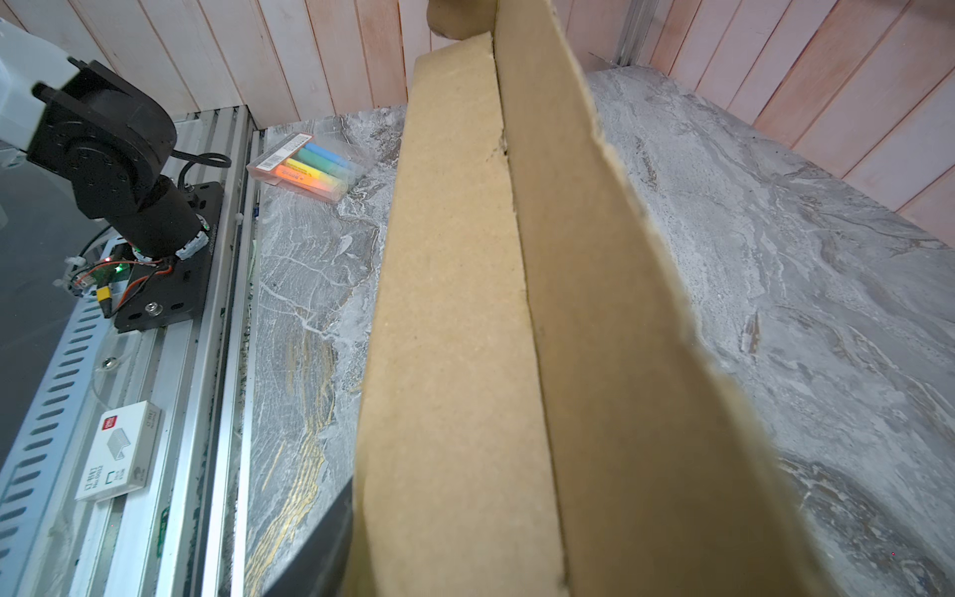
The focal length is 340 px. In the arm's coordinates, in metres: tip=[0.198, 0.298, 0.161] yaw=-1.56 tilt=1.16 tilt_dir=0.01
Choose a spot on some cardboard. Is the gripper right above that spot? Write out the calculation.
Cardboard: pixel (454, 310)
Going straight down, the gripper lands at: (450, 482)
Error right in the picture ≈ 0.002 m
Error up in the picture ≈ 0.035 m
Picture right, in the arm's axes = (cos(yaw), sin(yaw)) = (cos(-1.56), sin(-1.56)) = (0.011, -1.000)
Picture up, in the arm's axes = (-sin(yaw), cos(yaw)) = (1.000, 0.011)
Move = error right · picture right + error up · picture up = 0.002 · (0.011, -1.000) + 0.035 · (1.000, 0.011) = (0.035, -0.002) m
Target = tip + move = (0.198, 0.298) + (0.035, -0.002) = (0.233, 0.296) m
Distance to move = √(0.035² + (-0.002)²) = 0.035 m
Lined up (within 0.02 m)? 0.035 ≥ 0.02, so no
